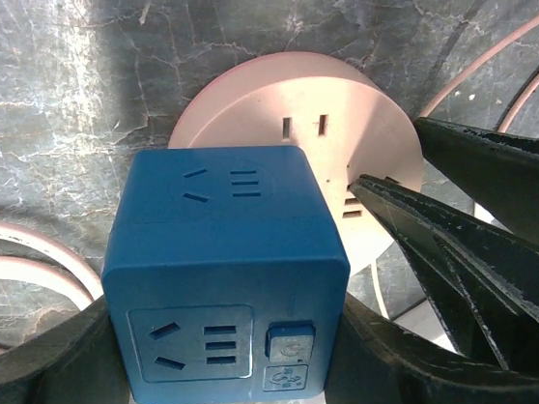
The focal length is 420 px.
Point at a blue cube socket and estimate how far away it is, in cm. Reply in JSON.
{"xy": [225, 275], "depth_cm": 9.7}
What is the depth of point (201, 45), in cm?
14.9
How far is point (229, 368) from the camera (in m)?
0.118
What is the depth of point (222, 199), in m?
0.113
